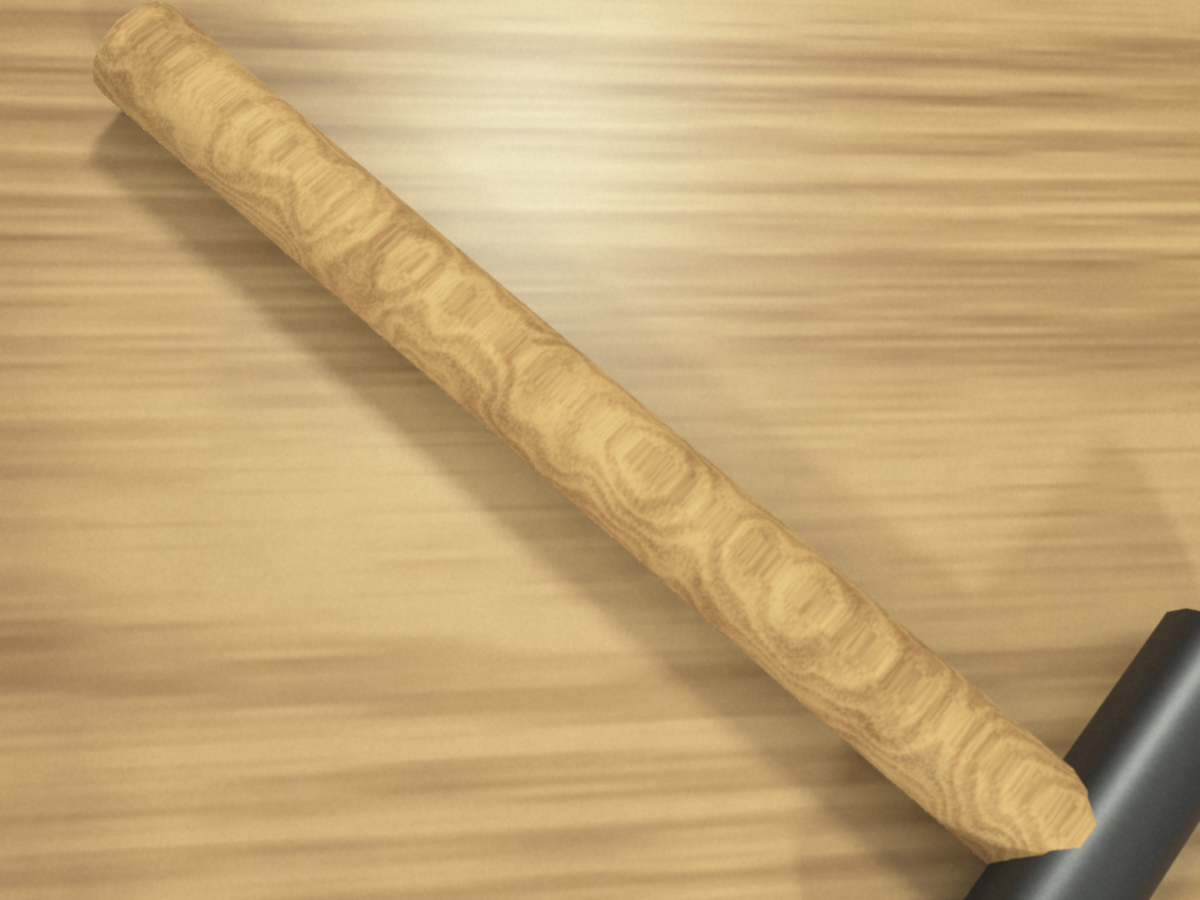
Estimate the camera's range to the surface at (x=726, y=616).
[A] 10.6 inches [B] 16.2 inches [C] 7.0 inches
[A] 10.6 inches
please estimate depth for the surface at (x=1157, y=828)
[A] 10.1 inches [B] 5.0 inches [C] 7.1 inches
[A] 10.1 inches
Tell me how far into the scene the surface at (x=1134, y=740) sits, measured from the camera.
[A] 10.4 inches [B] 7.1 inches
[A] 10.4 inches
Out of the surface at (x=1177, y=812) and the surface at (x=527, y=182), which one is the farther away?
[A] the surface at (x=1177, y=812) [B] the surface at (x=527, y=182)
[B] the surface at (x=527, y=182)
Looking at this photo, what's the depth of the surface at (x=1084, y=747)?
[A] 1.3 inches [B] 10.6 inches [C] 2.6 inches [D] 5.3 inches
[B] 10.6 inches
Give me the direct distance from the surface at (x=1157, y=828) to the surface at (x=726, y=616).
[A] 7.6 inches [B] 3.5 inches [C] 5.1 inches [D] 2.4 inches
[B] 3.5 inches
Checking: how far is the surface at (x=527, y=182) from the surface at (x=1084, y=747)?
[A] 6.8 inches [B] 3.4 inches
[A] 6.8 inches
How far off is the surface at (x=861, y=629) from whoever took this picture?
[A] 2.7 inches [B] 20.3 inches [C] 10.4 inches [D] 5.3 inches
[C] 10.4 inches
